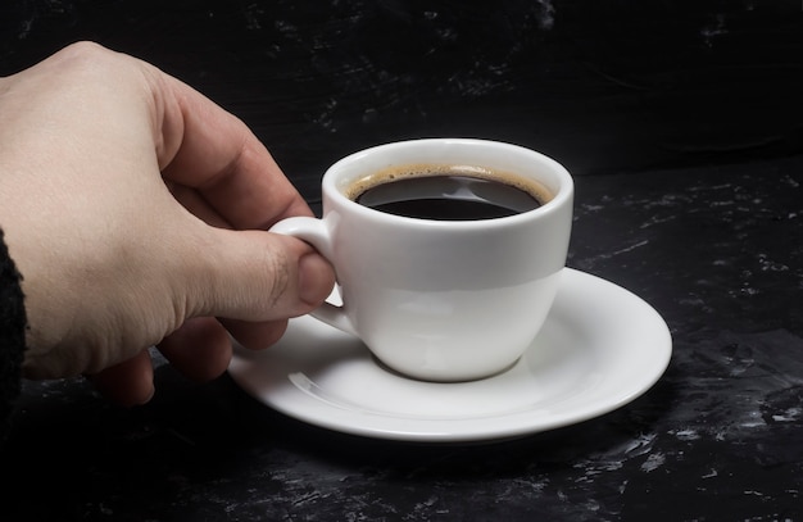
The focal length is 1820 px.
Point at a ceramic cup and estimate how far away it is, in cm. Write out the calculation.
Location: (441, 262)
Endpoints: (272, 231), (562, 267)
Span in pixels = sqrt((562 - 272)^2 + (267 - 231)^2) = 292 px
Physical span ≈ 7.8 cm
Distance = focal length * physical span / span in pixels = 1820 * 7.8 / 292 = 48.6 cm
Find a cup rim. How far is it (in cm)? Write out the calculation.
Location: (445, 143)
Endpoints: (322, 181), (574, 184)
Span in pixels = sqrt((574 - 322)^2 + (184 - 181)^2) = 252 px
Physical span ≈ 6.8 cm
Distance = focal length * physical span / span in pixels = 1820 * 6.8 / 252 = 49.1 cm
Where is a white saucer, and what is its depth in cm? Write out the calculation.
Location: (498, 407)
Endpoints: (248, 391), (671, 349)
Span in pixels = sqrt((671 - 248)^2 + (391 - 349)^2) = 425 px
Physical span ≈ 11.5 cm
Distance = focal length * physical span / span in pixels = 1820 * 11.5 / 425 = 49.2 cm
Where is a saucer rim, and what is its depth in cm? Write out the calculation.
Location: (463, 425)
Endpoints: (244, 390), (667, 359)
Span in pixels = sqrt((667 - 244)^2 + (390 - 359)^2) = 424 px
Physical span ≈ 10.6 cm
Distance = focal length * physical span / span in pixels = 1820 * 10.6 / 424 = 45.5 cm
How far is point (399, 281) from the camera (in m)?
0.478
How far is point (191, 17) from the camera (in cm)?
62.6
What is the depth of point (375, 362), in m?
0.512
